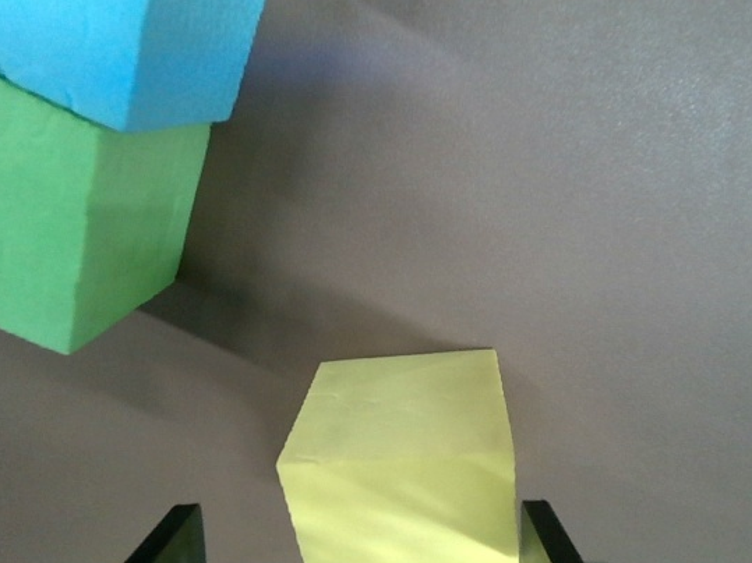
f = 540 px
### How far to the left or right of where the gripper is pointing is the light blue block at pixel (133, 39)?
Should be 4 cm left.

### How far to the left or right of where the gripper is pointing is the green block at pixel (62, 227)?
Should be 7 cm left.

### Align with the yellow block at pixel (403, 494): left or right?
Pretty sure it's right.

